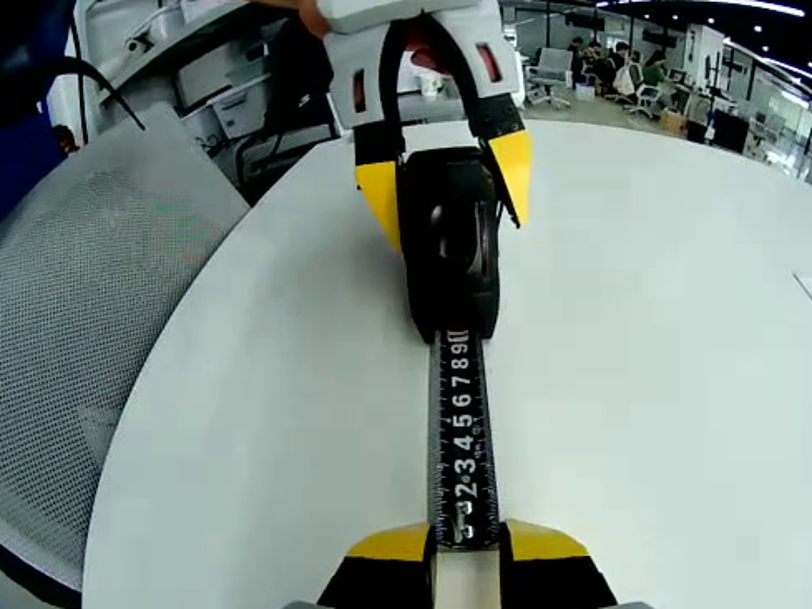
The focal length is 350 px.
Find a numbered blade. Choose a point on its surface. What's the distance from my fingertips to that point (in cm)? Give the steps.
Where the fingertips would meet: at (468, 519), depth ≈ 12.5 cm
Numbered blade: at (464, 498), depth ≈ 11.5 cm
Forward = object depth − fingertip depth = 11.5 − 12.5 = -1.0 cm
Right of the fingertips ≈ -0.2 cm
Down from the fingertips ≈ -1.3 cm
Distance = √(forward² + right² + down²) = √((-1.0)² + (-0.2)² + (-1.3)²) = 1.7 cm
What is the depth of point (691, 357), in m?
0.169
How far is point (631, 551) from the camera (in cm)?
11.3
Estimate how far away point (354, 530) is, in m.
0.127
